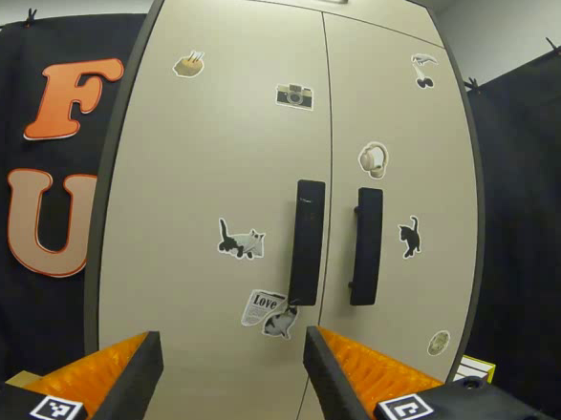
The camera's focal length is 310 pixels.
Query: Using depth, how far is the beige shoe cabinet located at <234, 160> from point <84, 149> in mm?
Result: 585
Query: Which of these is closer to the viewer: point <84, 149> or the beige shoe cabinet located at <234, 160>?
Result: beige shoe cabinet located at <234, 160>
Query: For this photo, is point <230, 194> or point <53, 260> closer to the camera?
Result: point <230, 194>
